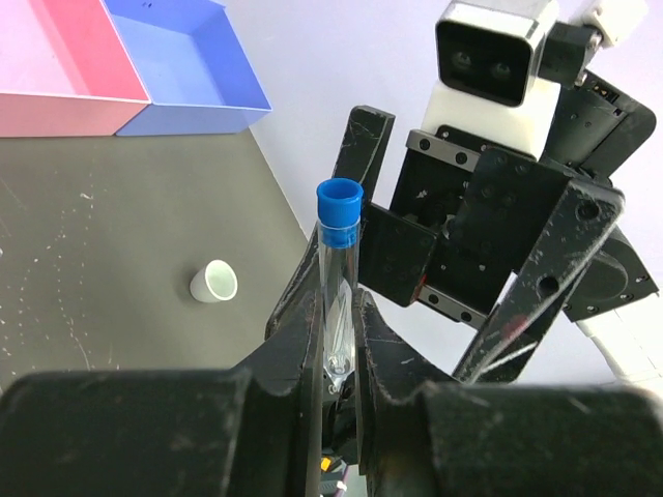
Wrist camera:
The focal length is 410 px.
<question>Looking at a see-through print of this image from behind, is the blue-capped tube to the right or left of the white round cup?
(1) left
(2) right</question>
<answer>(1)</answer>
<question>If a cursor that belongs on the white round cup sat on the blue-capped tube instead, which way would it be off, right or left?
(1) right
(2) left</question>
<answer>(1)</answer>
